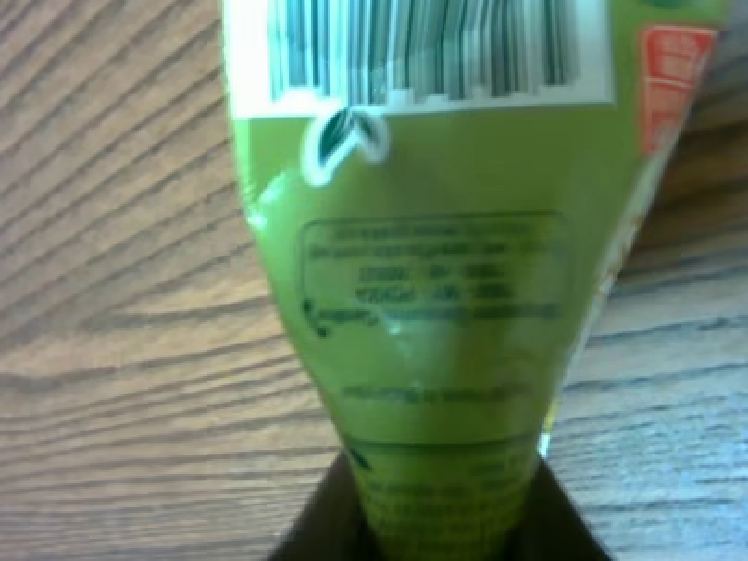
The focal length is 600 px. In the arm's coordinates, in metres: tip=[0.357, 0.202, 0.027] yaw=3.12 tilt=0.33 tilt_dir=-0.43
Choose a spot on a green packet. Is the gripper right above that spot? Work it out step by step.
Green packet: pixel (471, 49)
Going straight down, the gripper lands at: (490, 359)
Offset right in the picture ~ 0.009 m, after correcting for the viewing angle (in raw pixels, the point is left of the landing spot)
Offset up in the picture ~ 0.062 m
Picture right, in the arm's axes = (cos(yaw), sin(yaw)) = (cos(3.12), sin(3.12)) = (-1.000, 0.022)
Picture up, in the arm's axes = (-sin(yaw), cos(yaw)) = (-0.022, -1.000)
Move = offset right * picture right + offset up * picture up = 0.009 * (-1.000, 0.022) + 0.062 * (-0.022, -1.000) = (-0.010, -0.062) m
Goal = tip + move = (0.357, 0.202) + (-0.010, -0.062) = (0.347, 0.140) m
Distance to move = sqrt((-0.010)**2 + (-0.062)**2) = 0.063 m
Lined up (within 0.02 m)? 0.063 >= 0.02, so no
